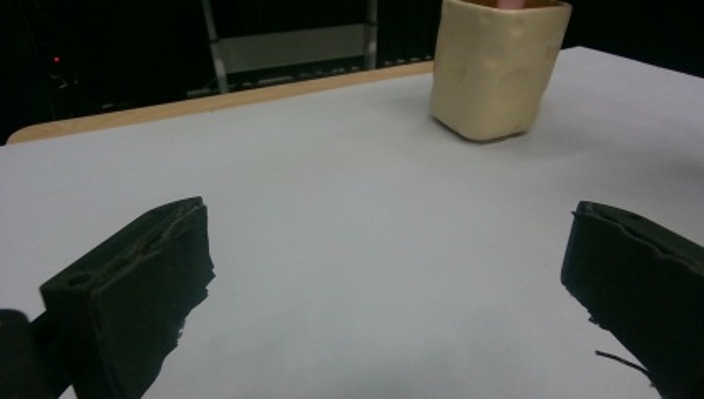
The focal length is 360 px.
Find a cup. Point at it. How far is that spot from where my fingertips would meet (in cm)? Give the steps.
Where the fingertips would meet: at (382, 223), depth ≈ 11.4 cm
Cup: at (498, 67), depth ≈ 28.3 cm
Forward = object depth − fingertip depth = 28.3 − 11.4 = 16.9 cm
Right of the fingertips ≈ 10.6 cm
Down from the fingertips ≈ -11.2 cm
Total distance = √(forward² + right² + down²) = √(16.9² + 10.6² + (-11.2)²) = 22.9 cm
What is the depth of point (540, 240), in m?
0.230
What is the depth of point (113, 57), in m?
1.463
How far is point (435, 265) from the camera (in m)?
0.212
